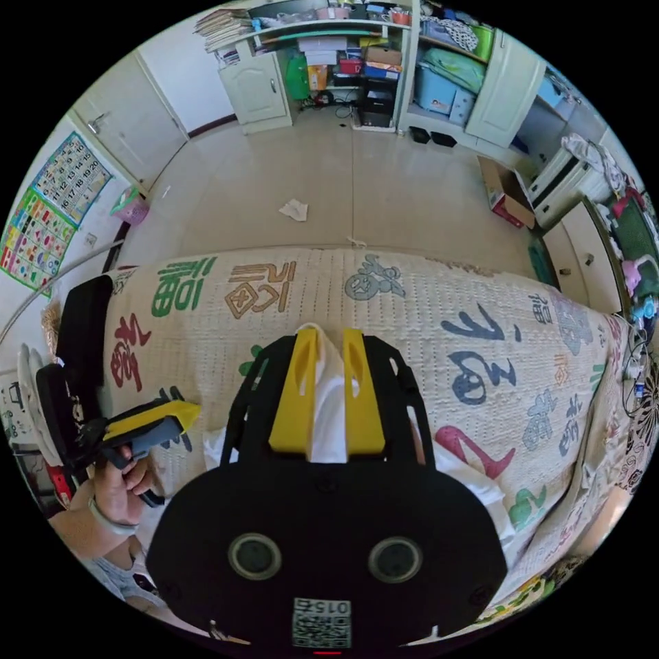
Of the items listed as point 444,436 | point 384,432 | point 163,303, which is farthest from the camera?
point 163,303

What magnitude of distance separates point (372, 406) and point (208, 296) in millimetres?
208

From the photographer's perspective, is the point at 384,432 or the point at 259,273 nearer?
the point at 384,432

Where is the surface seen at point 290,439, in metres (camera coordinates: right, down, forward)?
(-0.014, 0.038, 0.060)

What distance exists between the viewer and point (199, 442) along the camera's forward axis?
0.153 metres

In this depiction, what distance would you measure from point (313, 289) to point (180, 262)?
20.6cm

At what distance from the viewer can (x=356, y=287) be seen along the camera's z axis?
0.194 metres

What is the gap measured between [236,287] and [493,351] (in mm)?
295

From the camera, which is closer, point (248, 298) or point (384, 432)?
point (384, 432)

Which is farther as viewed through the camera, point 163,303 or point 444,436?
point 163,303

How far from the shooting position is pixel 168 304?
0.191m

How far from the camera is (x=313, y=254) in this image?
21.4 cm

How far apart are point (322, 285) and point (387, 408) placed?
15.2cm

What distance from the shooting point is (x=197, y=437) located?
6.08 inches

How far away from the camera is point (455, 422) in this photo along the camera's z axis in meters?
0.150

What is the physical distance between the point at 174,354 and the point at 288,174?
1.076m

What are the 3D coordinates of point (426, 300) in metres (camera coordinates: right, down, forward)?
(0.101, -0.031, 0.185)

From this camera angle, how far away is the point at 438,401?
15.5cm

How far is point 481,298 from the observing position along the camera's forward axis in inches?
7.20

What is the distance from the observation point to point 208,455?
0.150 metres

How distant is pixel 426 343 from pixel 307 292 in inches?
5.04

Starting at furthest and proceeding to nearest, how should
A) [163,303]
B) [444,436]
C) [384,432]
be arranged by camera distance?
[163,303], [444,436], [384,432]

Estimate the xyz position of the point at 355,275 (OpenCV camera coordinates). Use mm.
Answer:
(28, -58, 200)
